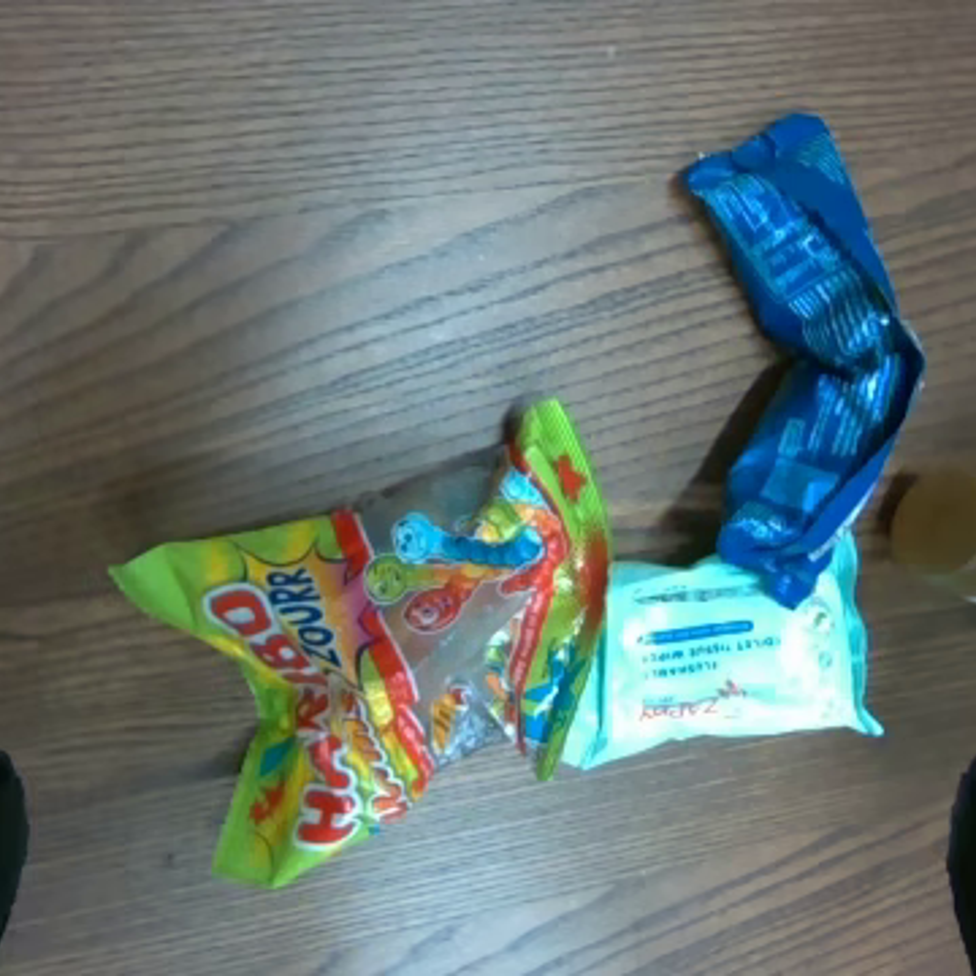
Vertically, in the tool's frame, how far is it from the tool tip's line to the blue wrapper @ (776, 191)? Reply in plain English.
Looks like 3.0 cm up.
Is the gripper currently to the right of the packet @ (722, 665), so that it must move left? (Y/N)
N
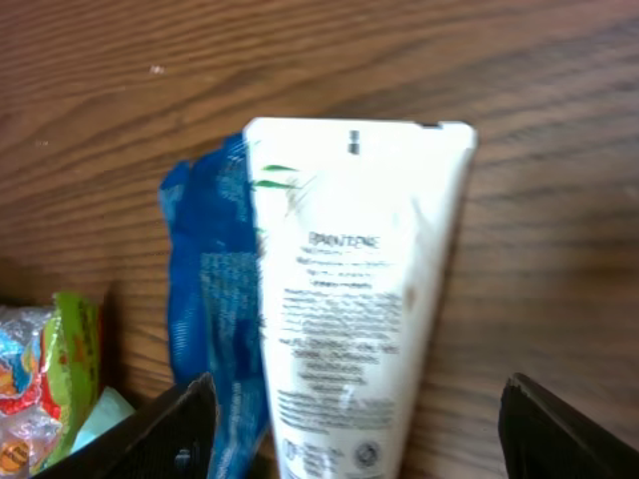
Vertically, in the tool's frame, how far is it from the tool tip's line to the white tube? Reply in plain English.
Looks like 3.1 cm up.
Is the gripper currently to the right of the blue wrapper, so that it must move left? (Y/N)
Y
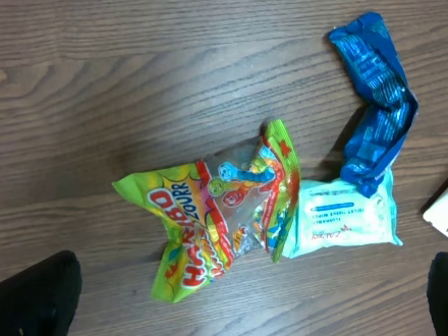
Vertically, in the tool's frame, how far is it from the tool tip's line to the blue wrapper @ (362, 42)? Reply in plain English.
Looks like 2.9 cm up.
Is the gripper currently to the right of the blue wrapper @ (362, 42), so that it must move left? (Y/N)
N
